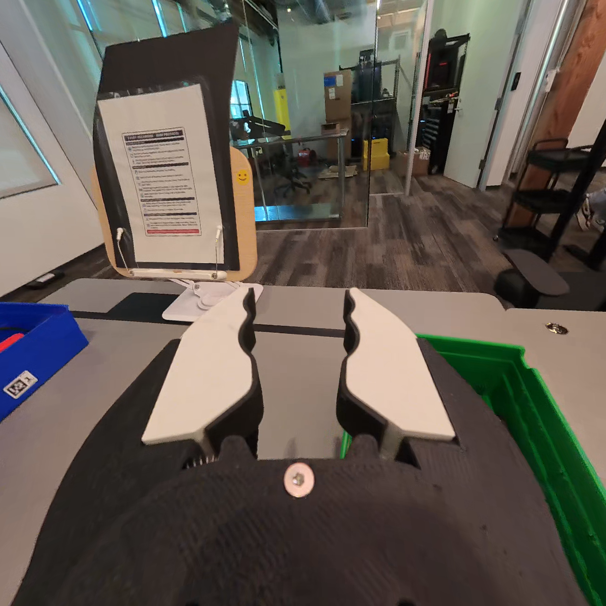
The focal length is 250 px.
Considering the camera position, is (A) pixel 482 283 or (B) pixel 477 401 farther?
(A) pixel 482 283

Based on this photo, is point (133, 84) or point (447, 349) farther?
point (133, 84)

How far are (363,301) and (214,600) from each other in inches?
3.80

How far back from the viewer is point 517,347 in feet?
1.087

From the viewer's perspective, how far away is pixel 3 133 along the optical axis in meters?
2.304

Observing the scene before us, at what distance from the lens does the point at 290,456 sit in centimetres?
34.7

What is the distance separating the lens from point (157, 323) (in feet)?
1.995

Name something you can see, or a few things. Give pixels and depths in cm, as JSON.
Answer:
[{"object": "black cart", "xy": [540, 190], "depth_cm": 194.3}, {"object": "green bin", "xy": [525, 393], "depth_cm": 30.8}, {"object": "chair armrest", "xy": [534, 275], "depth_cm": 76.0}, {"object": "grey table", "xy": [295, 377], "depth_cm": 45.0}, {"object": "printed sheet", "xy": [170, 183], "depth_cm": 46.5}]

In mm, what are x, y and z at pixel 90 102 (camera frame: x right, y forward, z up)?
(-2240, 2679, 2117)

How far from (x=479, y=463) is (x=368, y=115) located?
237.90 inches

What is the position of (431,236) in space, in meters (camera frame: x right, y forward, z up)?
(1.244, 2.453, 0.638)

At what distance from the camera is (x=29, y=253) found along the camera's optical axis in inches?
96.37

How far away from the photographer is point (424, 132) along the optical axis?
443.7cm

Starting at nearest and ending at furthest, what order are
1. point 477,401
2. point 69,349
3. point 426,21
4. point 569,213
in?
point 477,401
point 69,349
point 569,213
point 426,21

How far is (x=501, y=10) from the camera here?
2.781 m

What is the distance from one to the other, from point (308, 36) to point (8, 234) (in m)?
5.506

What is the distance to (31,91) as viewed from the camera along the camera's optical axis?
2405mm

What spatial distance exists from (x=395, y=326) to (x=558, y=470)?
0.304 m
